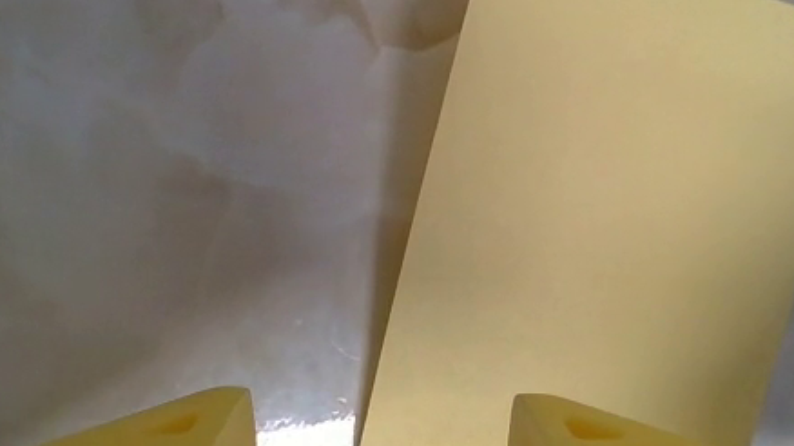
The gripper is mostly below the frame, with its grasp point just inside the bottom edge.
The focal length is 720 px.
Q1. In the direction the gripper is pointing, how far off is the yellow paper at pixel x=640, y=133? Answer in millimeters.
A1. 70 millimeters

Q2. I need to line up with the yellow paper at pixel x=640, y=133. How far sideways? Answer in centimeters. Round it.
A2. right by 5 centimeters

